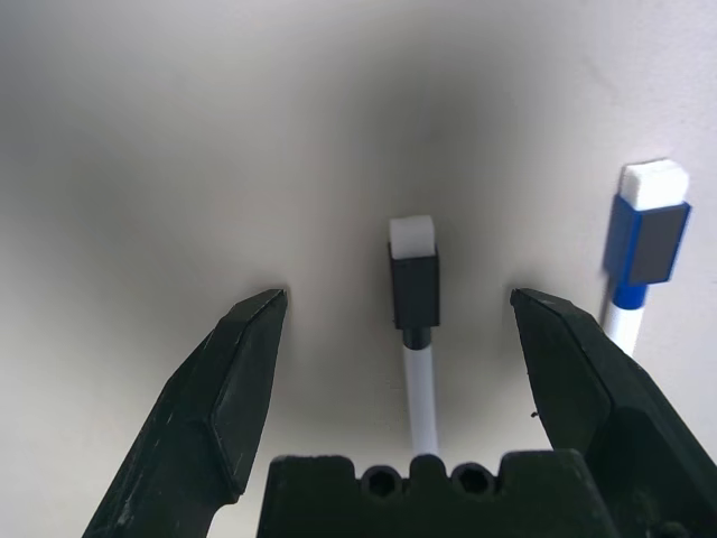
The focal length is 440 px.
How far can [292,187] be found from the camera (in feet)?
0.368

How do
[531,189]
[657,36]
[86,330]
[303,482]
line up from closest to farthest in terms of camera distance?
[303,482] → [657,36] → [531,189] → [86,330]

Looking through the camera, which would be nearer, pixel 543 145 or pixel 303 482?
pixel 303 482

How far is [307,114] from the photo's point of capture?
101mm

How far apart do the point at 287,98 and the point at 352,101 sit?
1.5 cm

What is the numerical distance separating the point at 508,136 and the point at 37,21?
10.4 cm

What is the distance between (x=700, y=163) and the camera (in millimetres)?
109

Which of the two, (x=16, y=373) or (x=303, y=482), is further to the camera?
(x=16, y=373)

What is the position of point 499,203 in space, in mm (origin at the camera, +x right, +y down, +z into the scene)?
(39, -16, 115)

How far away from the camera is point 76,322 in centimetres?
14.0

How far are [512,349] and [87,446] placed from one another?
174 millimetres

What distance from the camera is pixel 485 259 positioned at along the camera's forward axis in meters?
0.126

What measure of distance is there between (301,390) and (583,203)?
0.110 m

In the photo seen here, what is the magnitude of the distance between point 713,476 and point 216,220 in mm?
112

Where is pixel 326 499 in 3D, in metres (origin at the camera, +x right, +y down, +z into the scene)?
(-0.003, 0.031, 0.058)

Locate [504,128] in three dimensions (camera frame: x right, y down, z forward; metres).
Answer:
(0.036, -0.032, 0.103)

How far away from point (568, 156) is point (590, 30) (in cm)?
2.8

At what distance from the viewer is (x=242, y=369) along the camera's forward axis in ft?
0.297

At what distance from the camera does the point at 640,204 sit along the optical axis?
0.355 feet

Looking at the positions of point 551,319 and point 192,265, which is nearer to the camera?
point 551,319

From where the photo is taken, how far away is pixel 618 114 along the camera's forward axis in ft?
0.332

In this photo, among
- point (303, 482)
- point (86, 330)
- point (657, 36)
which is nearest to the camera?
point (303, 482)

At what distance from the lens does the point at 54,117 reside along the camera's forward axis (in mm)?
101
